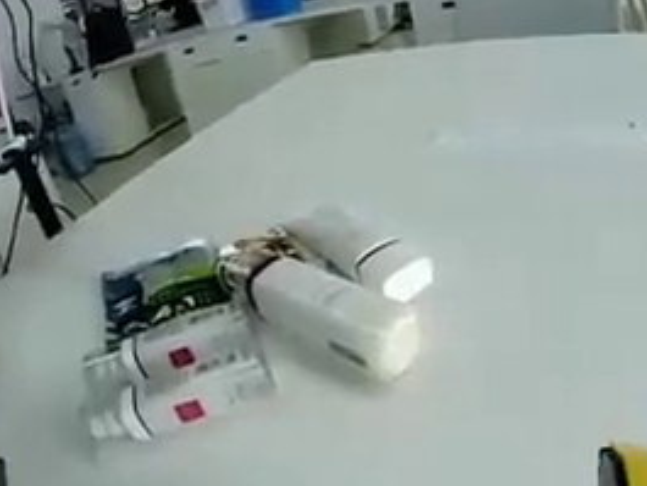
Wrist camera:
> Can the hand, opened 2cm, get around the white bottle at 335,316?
nope
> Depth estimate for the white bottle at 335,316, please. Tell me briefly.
Maybe 29.1cm.
